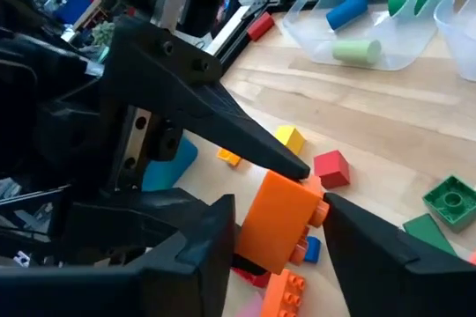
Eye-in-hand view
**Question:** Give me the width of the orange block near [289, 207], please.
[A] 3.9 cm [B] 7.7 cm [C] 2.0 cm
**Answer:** [C]

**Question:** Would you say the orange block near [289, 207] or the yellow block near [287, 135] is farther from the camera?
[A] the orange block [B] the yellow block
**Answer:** [B]

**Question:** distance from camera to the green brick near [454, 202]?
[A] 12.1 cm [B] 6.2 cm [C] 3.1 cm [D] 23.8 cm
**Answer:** [D]

